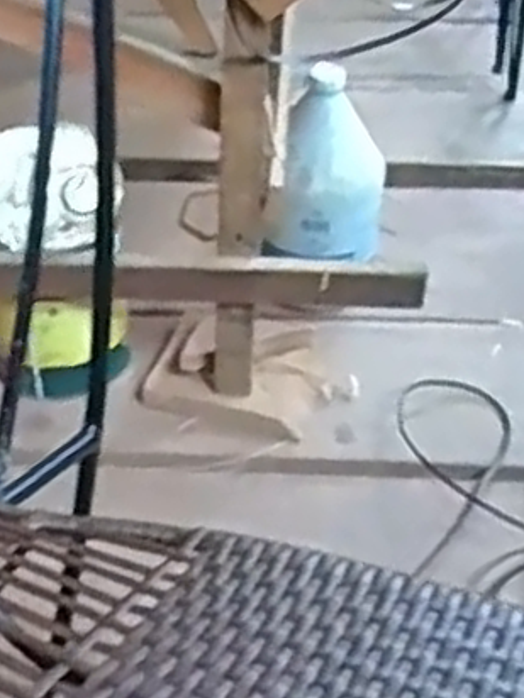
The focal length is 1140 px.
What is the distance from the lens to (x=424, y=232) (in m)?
1.601

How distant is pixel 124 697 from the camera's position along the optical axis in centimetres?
49.8

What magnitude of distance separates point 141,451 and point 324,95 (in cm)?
46.5

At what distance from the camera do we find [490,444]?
4.148 feet

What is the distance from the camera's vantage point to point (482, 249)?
1.590 metres

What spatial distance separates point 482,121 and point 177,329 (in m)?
0.738

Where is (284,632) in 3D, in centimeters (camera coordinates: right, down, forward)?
(1.0, 13.3, 54.6)

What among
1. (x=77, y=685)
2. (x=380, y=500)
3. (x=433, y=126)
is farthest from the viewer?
(x=433, y=126)

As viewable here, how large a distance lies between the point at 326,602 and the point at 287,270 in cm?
62.7

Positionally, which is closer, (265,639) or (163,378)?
(265,639)

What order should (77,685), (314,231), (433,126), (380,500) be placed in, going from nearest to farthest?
1. (77,685)
2. (380,500)
3. (314,231)
4. (433,126)

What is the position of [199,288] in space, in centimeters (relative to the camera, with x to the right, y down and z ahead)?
(-6.5, -6.3, 118.1)

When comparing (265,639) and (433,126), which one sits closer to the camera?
(265,639)

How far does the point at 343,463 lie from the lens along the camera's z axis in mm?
1248

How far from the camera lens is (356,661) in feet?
1.754

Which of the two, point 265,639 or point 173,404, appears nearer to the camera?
point 265,639

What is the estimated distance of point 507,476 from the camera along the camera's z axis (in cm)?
123.8

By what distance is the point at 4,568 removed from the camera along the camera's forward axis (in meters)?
0.586

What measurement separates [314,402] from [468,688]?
77.1 centimetres

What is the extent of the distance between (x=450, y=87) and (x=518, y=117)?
0.123 m

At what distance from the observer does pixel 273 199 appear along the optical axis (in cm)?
113.5

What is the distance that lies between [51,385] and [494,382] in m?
0.508

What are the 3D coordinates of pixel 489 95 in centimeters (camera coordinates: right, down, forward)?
(37.6, -42.1, 189.1)
